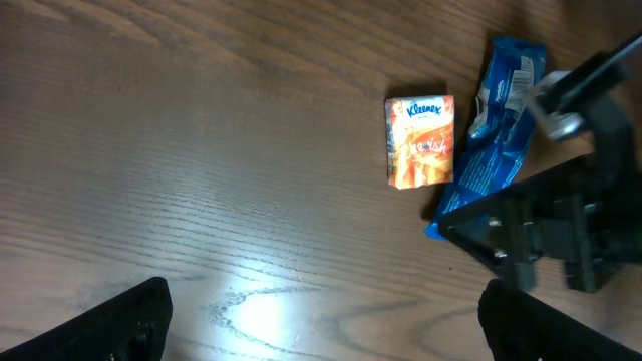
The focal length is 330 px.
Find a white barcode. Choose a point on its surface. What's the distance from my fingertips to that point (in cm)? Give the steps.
Where the fingertips would meet: pixel (319, 296), depth ≈ 9.5 cm
White barcode: pixel (520, 84), depth ≈ 27.4 cm
Forward = object depth − fingertip depth = 27.4 − 9.5 = 17.9 cm
Right of the fingertips ≈ 16.8 cm
Down from the fingertips ≈ -11.6 cm
Total distance = √(forward² + right² + down²) = √(17.9² + 16.8² + (-11.6)²) = 27.2 cm
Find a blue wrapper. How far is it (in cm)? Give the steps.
Position in the image: (500, 131)
Opposite edges: (467, 134), (525, 155)
Size in the image = √((525 − 467)² + (155 − 134)²) = 62 px
Physical size ≈ 5.3 cm
Depth = focal length × physical size ÷ size in the image = 330 × 5.3 ÷ 62 = 28.2 cm
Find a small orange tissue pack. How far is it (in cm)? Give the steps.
Position in the image: (419, 116)
Opposite edges: (419, 97), (423, 185)
Size in the image = √((423 − 419)² + (185 − 97)²) = 88 px
Physical size ≈ 7.2 cm
Depth = focal length × physical size ÷ size in the image = 330 × 7.2 ÷ 88 = 27.0 cm
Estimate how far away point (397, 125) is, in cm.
26.1
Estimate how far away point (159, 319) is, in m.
0.093
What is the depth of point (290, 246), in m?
0.295
